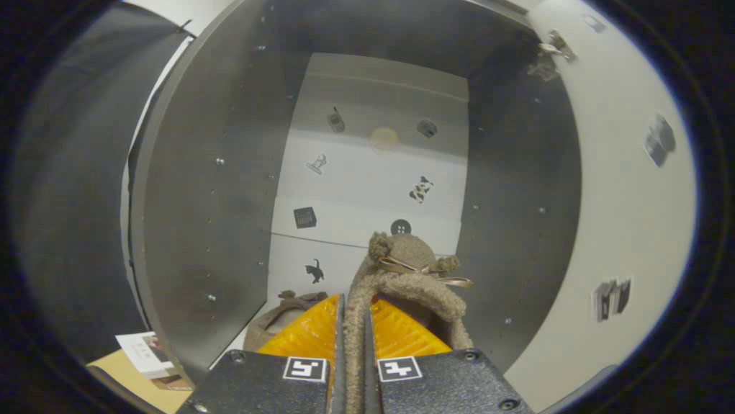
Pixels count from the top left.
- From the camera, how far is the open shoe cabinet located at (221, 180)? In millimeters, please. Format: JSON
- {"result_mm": 203}
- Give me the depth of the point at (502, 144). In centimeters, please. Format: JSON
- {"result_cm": 30.2}
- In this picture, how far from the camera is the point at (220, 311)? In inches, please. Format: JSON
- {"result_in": 8.3}
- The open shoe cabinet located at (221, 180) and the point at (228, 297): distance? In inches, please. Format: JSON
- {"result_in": 6.6}
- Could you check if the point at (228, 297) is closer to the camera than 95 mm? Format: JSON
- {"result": false}
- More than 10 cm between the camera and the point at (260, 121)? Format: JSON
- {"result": true}
